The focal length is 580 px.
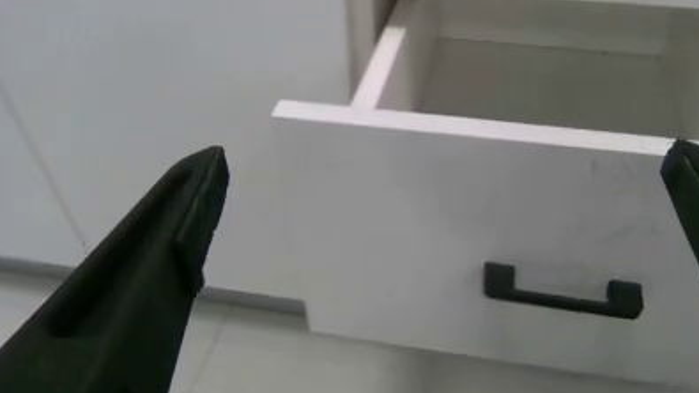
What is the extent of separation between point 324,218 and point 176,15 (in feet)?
0.864

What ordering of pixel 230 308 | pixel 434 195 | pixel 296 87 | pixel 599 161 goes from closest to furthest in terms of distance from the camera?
pixel 599 161, pixel 434 195, pixel 296 87, pixel 230 308

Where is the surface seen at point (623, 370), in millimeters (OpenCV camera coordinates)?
(204, 130, 412)

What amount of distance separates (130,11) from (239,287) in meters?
0.352

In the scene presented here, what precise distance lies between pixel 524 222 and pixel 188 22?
35.0 cm

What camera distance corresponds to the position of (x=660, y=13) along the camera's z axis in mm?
630

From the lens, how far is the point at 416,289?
0.401 meters

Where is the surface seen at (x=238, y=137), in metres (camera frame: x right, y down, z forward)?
(-0.110, -0.059, 0.594)

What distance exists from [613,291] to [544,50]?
414mm

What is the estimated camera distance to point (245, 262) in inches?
28.02

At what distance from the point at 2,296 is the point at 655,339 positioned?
0.876 m

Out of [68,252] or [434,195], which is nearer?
[434,195]

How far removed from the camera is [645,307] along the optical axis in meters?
0.362

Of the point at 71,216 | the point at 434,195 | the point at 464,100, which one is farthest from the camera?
the point at 71,216

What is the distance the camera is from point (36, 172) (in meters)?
0.696

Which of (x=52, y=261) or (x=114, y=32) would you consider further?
(x=52, y=261)

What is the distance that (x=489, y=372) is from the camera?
752mm

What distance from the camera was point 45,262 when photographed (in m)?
0.880

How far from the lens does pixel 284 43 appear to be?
0.515m

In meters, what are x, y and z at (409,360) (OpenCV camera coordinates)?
(0.080, 0.217, 0.765)

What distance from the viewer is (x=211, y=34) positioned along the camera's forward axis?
52.7 cm

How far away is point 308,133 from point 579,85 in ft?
1.409

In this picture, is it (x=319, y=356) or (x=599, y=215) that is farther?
(x=319, y=356)
